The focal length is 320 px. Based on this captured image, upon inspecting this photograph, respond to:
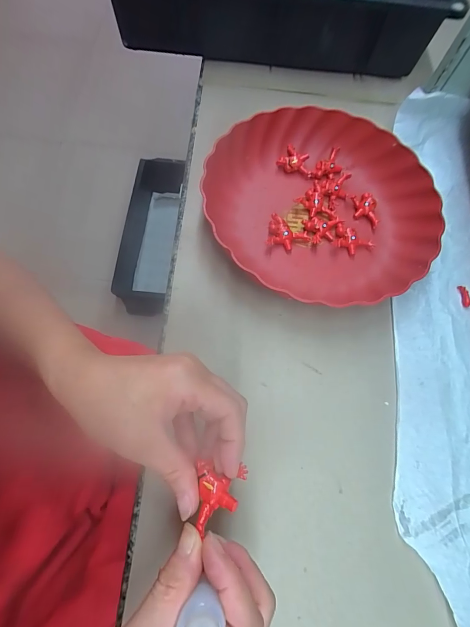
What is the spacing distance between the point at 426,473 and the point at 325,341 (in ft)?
0.46

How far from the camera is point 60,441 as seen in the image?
0.29 metres

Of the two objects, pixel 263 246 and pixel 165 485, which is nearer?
pixel 165 485

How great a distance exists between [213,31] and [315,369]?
0.45 metres

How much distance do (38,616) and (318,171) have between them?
540 millimetres

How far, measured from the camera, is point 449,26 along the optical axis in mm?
406

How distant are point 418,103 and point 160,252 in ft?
3.06

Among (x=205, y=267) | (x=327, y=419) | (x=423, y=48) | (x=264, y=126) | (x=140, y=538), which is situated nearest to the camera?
(x=140, y=538)

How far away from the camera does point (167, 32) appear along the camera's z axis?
1.380 feet

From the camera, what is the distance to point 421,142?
0.40 metres

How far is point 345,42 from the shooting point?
43.0 cm

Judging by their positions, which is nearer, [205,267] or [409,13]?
[205,267]

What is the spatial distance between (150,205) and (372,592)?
49.12 inches

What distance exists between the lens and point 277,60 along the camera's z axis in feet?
1.52

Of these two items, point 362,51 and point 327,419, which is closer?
point 327,419

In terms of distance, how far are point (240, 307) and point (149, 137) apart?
67.64 inches

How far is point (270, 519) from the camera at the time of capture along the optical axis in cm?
26.5

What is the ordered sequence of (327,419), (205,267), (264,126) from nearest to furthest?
1. (327,419)
2. (205,267)
3. (264,126)

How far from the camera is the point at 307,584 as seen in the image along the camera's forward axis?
0.25 metres

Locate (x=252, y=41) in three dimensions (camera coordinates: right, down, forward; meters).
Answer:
(0.024, -0.365, 0.436)

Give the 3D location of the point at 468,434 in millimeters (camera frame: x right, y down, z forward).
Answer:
(206, 107, 287)

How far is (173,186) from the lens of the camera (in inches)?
46.90

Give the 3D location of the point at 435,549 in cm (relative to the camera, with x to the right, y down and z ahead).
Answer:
(16.1, 18.9, 26.0)
